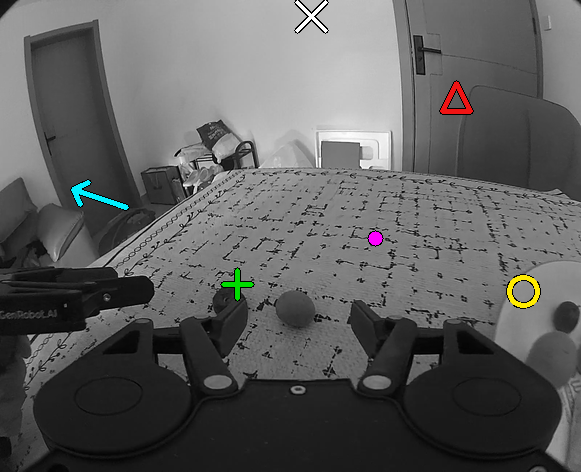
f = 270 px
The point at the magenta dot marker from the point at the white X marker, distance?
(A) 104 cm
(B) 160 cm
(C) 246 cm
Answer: (B)
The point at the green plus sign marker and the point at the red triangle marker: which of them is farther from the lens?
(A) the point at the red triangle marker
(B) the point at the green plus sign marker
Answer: (A)
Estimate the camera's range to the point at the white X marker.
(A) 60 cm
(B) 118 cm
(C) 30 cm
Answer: (B)
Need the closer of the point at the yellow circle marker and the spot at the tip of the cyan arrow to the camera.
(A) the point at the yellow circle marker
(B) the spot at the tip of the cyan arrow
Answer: (A)
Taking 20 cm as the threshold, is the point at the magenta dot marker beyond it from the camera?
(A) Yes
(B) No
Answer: (A)
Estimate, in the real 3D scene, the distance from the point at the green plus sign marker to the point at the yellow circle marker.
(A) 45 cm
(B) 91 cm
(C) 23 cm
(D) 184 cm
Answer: (C)
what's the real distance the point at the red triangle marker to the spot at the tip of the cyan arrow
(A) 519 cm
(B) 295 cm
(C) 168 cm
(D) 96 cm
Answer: (B)
